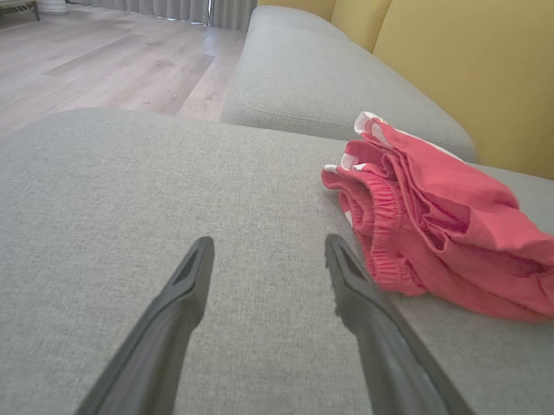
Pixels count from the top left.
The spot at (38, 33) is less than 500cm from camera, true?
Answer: Yep
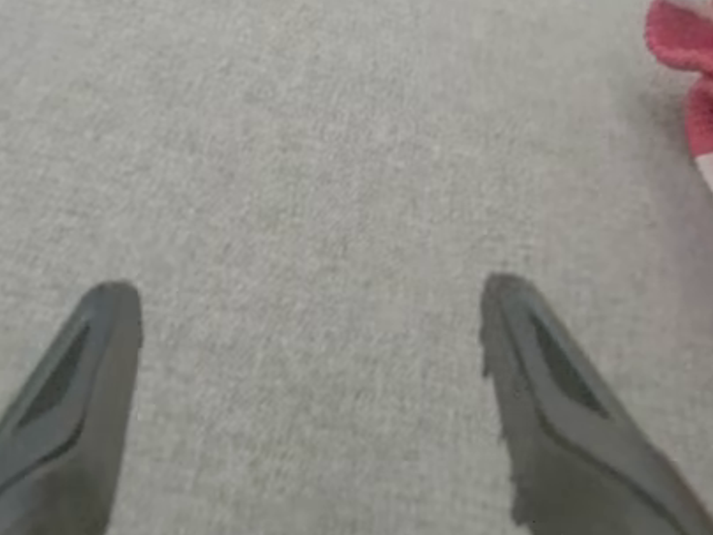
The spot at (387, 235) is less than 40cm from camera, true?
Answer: Yep
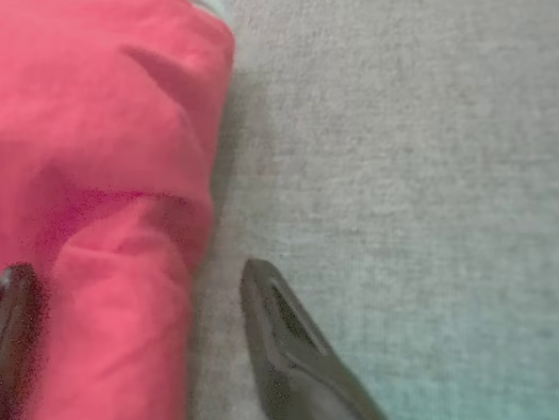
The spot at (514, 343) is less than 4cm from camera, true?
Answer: Nope
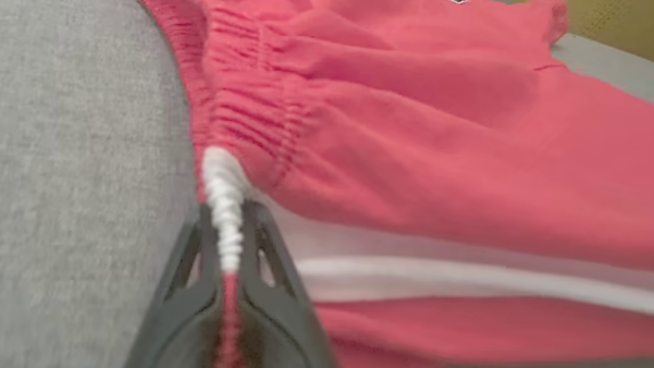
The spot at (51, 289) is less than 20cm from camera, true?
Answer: Yep
